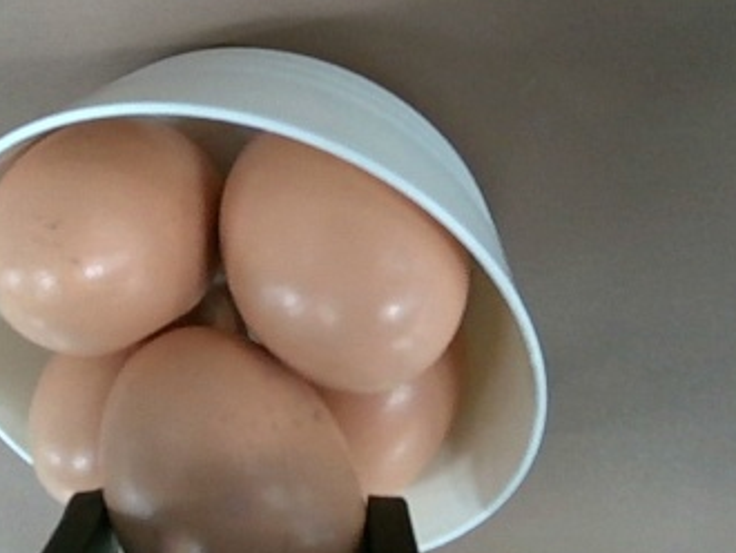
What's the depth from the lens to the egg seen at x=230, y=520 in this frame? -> 136 millimeters
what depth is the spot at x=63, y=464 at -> 174 millimeters
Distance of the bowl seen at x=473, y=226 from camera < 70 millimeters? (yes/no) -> no
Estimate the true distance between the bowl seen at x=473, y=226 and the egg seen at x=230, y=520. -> 62 millimeters
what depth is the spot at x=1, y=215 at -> 149 millimeters
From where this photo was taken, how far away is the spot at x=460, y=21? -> 163 millimeters
